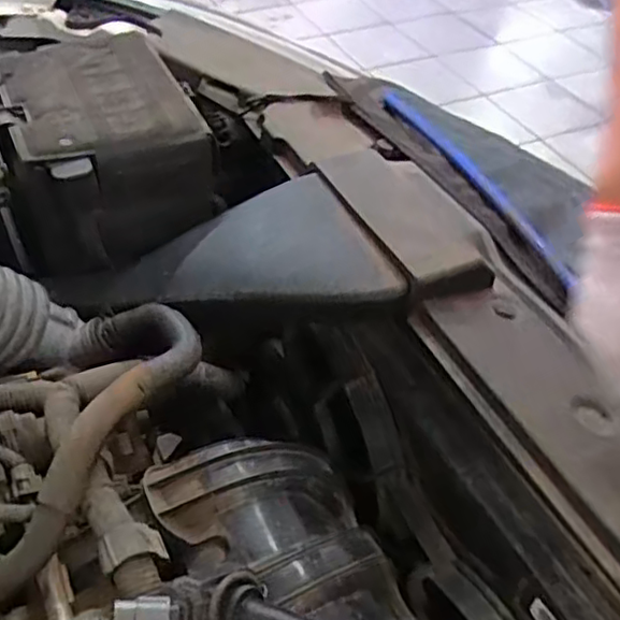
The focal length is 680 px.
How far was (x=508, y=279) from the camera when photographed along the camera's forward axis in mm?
632

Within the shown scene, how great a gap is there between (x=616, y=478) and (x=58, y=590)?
0.378m

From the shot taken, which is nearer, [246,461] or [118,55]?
[246,461]

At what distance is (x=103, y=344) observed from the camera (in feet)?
1.903

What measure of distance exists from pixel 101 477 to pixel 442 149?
1.771 ft

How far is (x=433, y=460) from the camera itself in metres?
0.606

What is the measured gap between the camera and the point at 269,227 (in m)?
0.619

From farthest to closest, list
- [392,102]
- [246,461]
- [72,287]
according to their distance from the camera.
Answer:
[392,102] > [72,287] > [246,461]

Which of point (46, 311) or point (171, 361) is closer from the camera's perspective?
point (171, 361)

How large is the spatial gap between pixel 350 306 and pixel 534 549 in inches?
9.16

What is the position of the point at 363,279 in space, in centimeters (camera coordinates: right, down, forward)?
(4.4, -2.5, 58.2)

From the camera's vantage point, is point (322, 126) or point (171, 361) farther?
point (322, 126)

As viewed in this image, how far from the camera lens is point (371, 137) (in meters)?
0.772

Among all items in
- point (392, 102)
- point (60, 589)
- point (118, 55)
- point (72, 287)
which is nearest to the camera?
point (60, 589)

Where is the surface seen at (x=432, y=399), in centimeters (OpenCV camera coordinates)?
(10.7, 7.9, 61.6)

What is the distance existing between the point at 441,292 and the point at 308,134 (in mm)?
274

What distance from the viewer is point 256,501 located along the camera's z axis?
47.1cm

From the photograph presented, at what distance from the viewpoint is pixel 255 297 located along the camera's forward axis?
0.586m

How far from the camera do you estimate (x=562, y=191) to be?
0.723m

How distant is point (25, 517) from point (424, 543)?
363 millimetres

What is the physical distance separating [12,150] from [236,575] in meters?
0.461

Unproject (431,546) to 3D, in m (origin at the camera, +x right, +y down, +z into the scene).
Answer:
(0.108, 0.212, 0.620)

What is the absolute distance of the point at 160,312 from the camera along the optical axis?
0.556m
